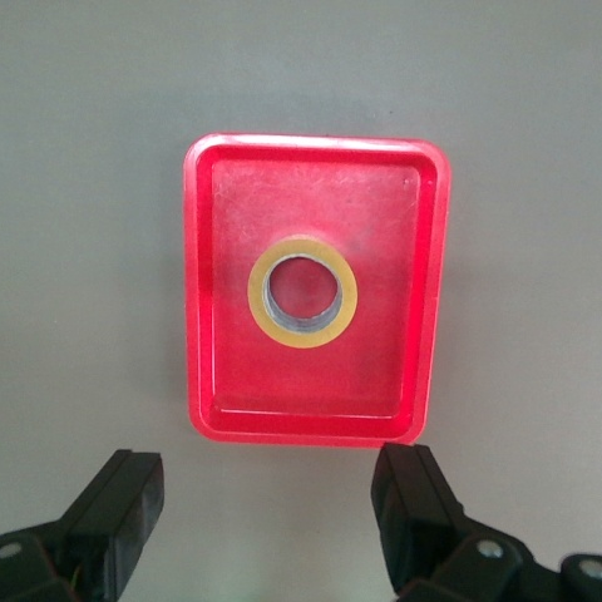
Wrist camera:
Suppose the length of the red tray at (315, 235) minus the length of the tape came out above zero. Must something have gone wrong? No.
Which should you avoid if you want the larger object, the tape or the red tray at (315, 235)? The tape.
